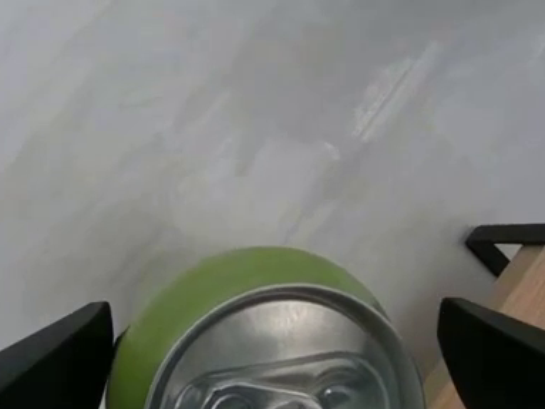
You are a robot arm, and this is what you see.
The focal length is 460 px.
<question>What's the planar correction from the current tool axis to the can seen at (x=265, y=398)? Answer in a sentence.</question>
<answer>You point straight at the can seen at (x=265, y=398) after moving 0.4 centimetres to the left and 0.0 centimetres down.</answer>
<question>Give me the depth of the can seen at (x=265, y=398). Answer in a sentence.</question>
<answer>The image puts the can seen at (x=265, y=398) at a depth of 8.6 centimetres.</answer>
